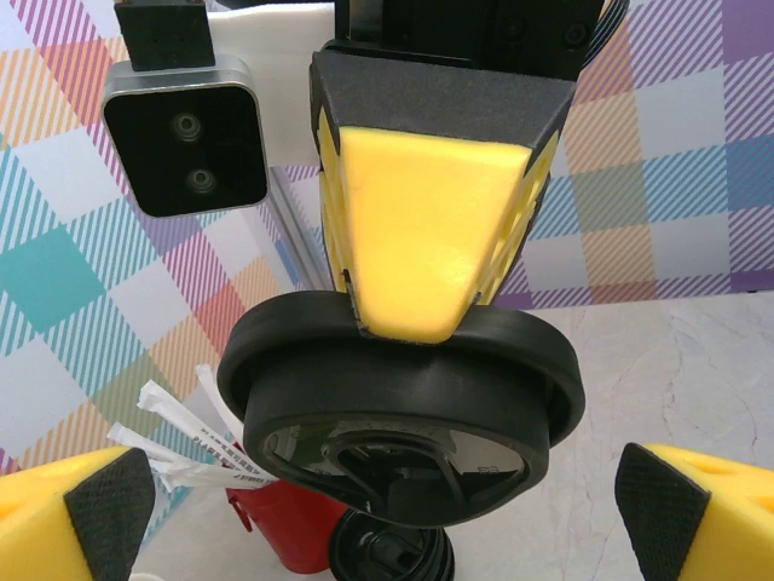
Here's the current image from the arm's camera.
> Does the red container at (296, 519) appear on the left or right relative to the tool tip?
left
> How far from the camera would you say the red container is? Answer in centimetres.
about 40.6 cm
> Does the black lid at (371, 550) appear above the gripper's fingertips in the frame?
no
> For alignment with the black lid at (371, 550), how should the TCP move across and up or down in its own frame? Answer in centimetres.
left: 0.7 cm, down: 28.1 cm
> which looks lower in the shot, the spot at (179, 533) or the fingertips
the spot at (179, 533)
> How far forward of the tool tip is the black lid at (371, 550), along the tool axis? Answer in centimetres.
about 18.3 cm
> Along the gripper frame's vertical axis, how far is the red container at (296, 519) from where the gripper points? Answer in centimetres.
down: 28.1 cm
